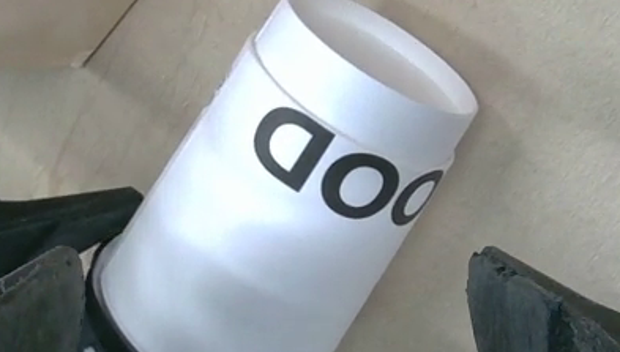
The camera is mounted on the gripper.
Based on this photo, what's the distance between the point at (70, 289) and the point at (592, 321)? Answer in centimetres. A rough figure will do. 10
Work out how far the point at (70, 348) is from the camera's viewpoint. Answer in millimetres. 137
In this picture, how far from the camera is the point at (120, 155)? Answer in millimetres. 314
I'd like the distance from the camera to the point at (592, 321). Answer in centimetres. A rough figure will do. 10
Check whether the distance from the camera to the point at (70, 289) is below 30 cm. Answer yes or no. Yes.
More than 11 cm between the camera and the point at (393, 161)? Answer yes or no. Yes.
